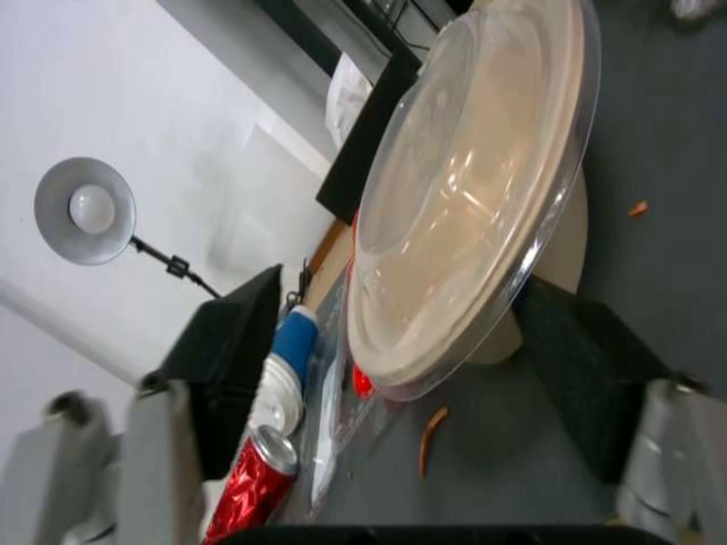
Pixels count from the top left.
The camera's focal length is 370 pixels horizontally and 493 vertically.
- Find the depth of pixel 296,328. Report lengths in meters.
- 0.481 meters
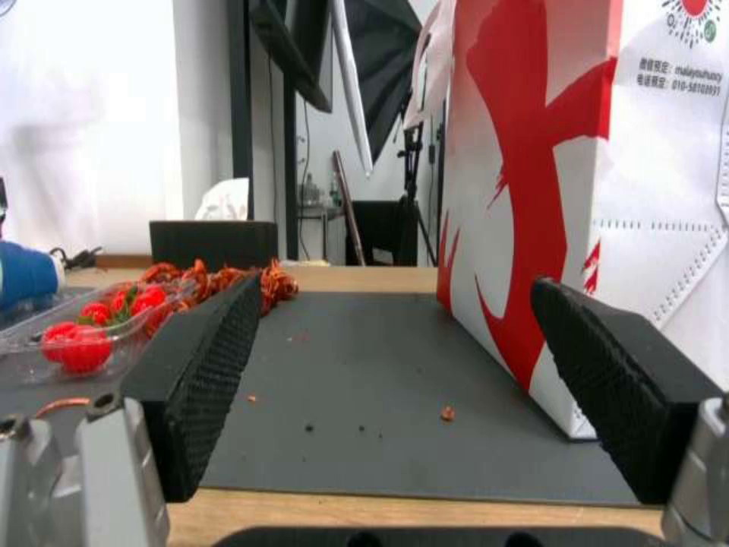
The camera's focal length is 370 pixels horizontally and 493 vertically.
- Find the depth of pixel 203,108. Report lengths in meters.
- 0.901 meters
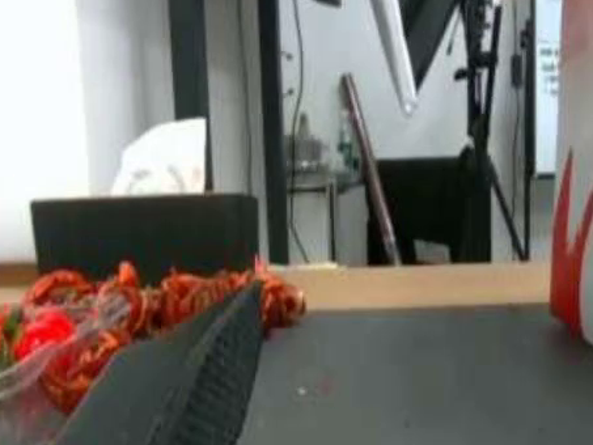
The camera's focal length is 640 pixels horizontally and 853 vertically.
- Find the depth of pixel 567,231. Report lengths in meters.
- 0.394 meters
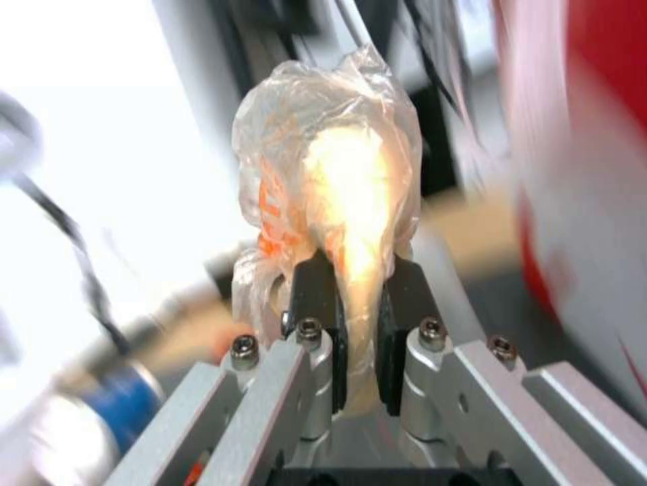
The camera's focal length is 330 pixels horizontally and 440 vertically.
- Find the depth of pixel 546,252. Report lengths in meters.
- 0.278 meters
